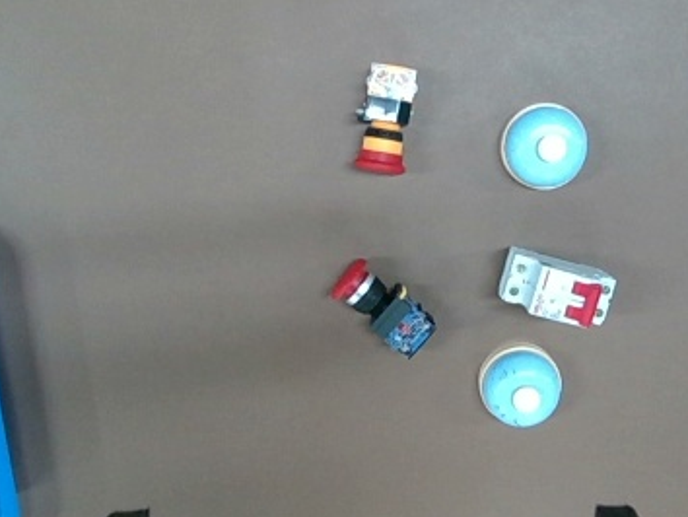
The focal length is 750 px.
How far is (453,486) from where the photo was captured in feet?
2.009

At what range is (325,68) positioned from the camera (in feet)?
1.836

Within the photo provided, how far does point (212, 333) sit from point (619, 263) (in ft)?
1.058

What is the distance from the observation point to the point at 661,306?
0.569 m

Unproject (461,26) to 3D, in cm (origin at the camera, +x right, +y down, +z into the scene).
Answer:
(8.7, -17.1, 54.5)

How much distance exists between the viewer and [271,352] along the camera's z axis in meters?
0.605

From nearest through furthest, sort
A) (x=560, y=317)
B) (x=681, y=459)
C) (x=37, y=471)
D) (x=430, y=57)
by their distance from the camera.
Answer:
(x=560, y=317) < (x=430, y=57) < (x=681, y=459) < (x=37, y=471)

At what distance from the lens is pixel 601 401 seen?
0.588 meters

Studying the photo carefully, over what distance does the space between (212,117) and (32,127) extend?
0.137 metres

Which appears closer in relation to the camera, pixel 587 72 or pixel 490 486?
pixel 587 72

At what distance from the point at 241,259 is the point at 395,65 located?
18.9cm

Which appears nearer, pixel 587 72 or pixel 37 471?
pixel 587 72

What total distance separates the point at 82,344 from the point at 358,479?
0.802 feet

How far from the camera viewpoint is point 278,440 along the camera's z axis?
0.618 metres

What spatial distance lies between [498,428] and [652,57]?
312 millimetres

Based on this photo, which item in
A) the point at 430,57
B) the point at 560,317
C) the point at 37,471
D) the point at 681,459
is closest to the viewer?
the point at 560,317

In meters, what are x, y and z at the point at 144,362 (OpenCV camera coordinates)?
(-0.156, 0.082, 0.615)

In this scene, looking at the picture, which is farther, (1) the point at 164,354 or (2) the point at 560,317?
(1) the point at 164,354

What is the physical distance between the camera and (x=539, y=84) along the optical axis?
21.55 inches

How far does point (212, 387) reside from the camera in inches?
24.17

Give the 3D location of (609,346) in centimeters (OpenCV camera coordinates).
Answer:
(21.1, 7.0, 57.9)

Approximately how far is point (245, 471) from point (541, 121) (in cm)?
36.3

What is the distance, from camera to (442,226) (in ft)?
1.883
